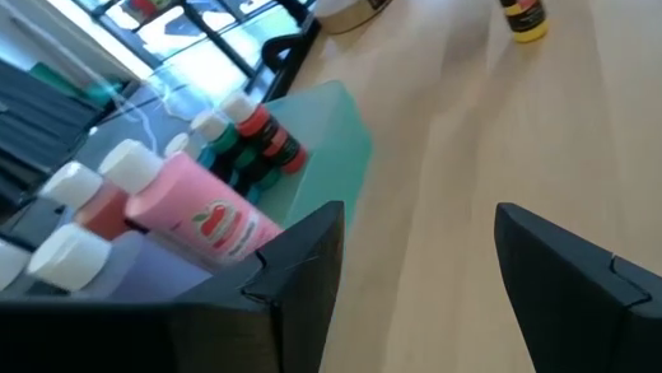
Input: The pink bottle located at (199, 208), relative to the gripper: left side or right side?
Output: left
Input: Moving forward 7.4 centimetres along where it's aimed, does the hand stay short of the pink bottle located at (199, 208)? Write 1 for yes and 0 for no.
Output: 1
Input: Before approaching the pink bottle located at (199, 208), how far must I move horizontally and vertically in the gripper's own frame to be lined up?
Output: left by 12.3 centimetres, down by 6.7 centimetres
